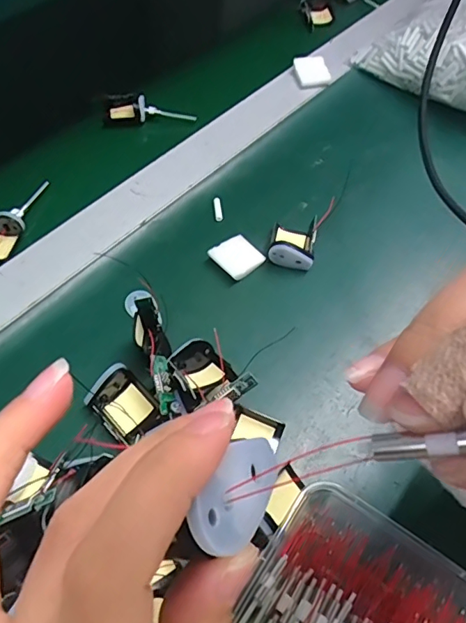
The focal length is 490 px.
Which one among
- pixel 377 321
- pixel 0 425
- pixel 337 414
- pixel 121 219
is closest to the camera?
pixel 0 425

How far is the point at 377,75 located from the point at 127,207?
0.32m

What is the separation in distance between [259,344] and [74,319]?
143 mm

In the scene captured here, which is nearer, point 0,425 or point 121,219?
point 0,425

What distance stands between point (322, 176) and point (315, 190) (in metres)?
0.02

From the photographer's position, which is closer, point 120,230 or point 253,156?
point 120,230

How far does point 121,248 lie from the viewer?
0.41 metres

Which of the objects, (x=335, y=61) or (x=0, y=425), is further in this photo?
(x=335, y=61)

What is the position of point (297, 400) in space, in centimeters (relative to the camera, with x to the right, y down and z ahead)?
(4.6, 6.3, 35.1)

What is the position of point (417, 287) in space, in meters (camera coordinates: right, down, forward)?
(0.150, -0.020, 0.401)

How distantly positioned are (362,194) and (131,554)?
0.42 m

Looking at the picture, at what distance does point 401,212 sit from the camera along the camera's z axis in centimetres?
45.6

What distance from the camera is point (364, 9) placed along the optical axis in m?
0.63

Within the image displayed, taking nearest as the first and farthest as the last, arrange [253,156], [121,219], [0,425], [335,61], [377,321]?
[0,425] < [377,321] < [121,219] < [253,156] < [335,61]

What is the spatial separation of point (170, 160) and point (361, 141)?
192 mm

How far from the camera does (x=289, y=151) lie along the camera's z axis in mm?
474

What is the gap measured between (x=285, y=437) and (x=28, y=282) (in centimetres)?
23.1

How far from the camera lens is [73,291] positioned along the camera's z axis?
1.257 ft

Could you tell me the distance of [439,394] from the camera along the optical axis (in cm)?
9.1

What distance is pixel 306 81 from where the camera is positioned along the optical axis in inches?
20.73

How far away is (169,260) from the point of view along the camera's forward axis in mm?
412

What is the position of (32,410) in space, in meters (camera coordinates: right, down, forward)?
(-0.047, 0.023, 0.114)

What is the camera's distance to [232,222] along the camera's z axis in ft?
1.41
